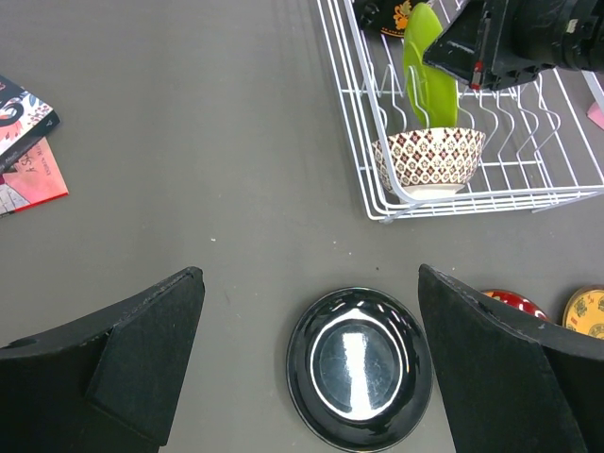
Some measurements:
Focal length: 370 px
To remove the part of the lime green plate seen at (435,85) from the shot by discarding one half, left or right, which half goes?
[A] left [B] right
B
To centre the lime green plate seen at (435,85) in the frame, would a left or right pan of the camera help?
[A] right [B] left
A
